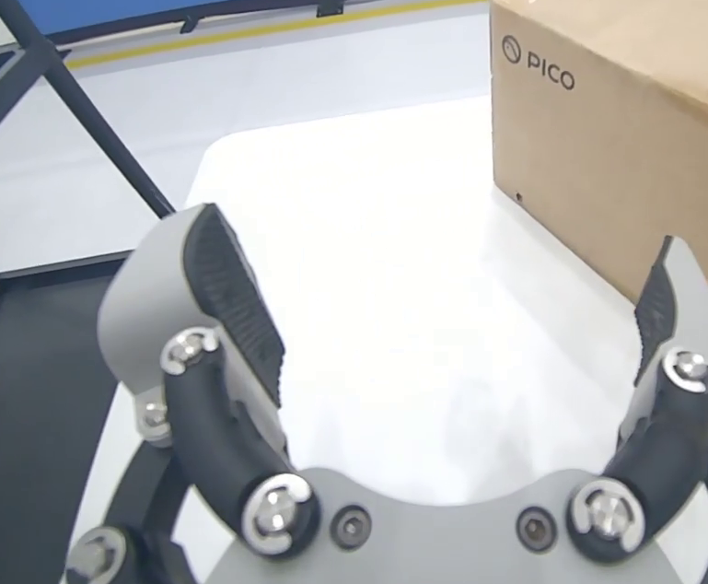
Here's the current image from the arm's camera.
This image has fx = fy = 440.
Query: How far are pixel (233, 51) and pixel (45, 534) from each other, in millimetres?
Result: About 1972mm.
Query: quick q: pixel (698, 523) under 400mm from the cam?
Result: Yes.
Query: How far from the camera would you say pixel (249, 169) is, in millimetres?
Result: About 456mm.
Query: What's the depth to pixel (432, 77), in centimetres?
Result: About 156.1cm.
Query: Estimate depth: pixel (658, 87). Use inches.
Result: About 6.4in.
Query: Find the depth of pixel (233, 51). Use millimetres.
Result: About 1989mm.
